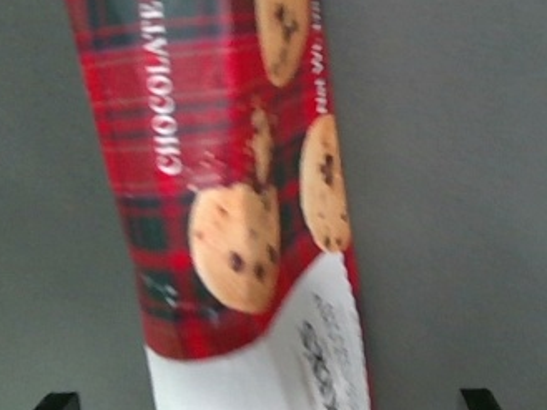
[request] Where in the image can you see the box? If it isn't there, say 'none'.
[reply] (218, 97)
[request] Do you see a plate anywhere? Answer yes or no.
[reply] no
